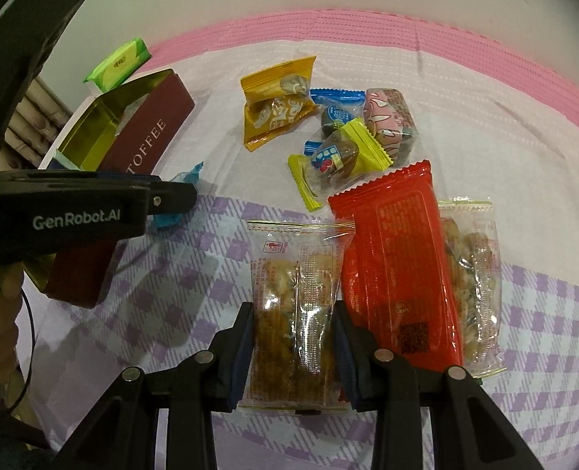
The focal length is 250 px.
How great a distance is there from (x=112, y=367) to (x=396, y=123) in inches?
10.03

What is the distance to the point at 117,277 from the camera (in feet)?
0.529

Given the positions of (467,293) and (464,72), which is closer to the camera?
(467,293)

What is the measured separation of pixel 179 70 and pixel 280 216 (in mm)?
313

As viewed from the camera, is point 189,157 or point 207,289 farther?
point 189,157

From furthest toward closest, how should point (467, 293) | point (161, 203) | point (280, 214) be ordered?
point (280, 214) > point (161, 203) > point (467, 293)

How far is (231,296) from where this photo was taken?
139mm

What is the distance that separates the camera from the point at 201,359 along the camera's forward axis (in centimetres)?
7.3

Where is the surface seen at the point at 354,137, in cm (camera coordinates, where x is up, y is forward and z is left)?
(6.0, 14.3, -3.9)

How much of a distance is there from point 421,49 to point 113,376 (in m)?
0.447

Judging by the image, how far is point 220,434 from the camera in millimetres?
107

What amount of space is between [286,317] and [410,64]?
273 millimetres

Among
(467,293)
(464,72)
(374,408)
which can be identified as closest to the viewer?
(374,408)

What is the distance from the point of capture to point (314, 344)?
10.3 cm

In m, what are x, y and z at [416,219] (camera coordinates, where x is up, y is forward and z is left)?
(0.008, 0.104, -0.058)

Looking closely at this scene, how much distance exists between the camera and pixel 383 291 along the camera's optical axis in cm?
10.4

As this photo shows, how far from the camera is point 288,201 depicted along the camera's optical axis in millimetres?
157

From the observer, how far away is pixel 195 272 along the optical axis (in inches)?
5.88

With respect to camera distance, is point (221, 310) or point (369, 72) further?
point (369, 72)

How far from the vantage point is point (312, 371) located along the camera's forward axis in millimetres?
99

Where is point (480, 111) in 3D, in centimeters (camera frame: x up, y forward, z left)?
(11.6, 16.1, -17.4)

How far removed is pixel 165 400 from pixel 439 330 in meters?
0.104

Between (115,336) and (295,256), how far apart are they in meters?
0.147
